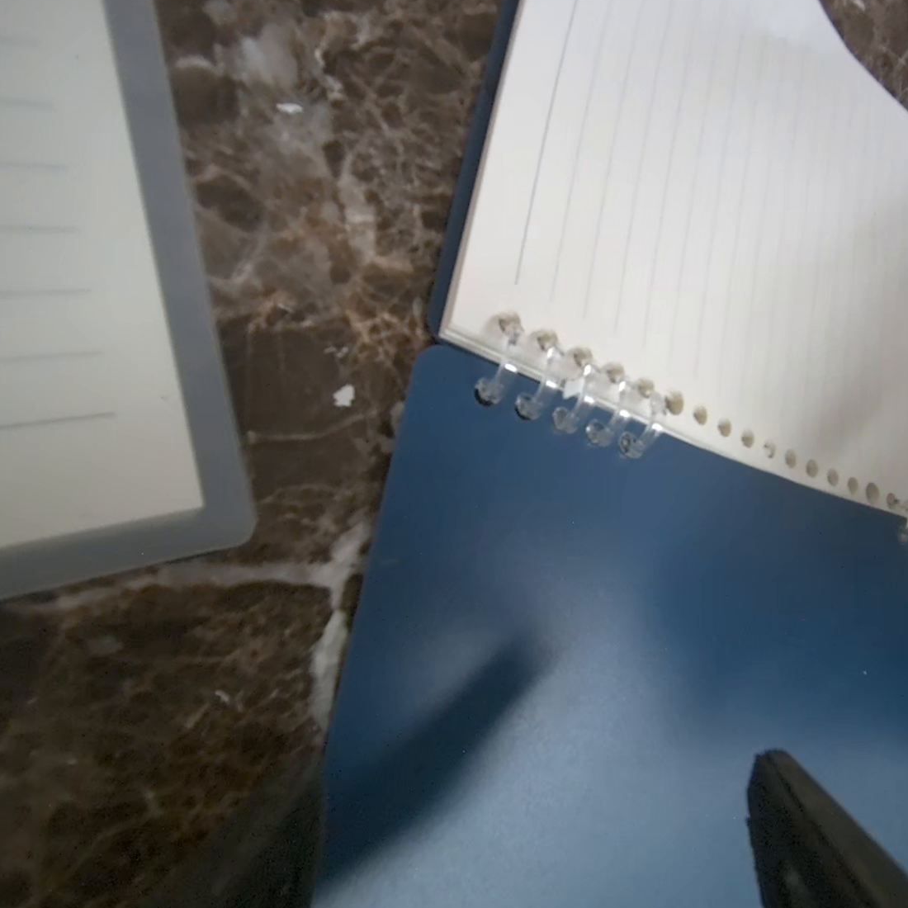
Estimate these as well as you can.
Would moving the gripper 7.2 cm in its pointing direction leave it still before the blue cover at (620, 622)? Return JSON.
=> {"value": false}
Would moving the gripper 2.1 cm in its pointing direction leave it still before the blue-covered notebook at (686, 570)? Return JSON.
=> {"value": true}
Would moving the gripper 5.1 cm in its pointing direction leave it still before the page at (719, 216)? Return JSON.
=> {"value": true}
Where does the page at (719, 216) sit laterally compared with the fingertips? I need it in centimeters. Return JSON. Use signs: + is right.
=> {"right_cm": 5.1}
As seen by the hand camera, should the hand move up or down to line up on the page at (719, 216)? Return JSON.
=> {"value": "up"}
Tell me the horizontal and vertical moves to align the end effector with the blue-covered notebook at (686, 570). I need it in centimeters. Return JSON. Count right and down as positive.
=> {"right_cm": 3.8, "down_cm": -0.3}
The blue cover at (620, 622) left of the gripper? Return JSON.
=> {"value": false}
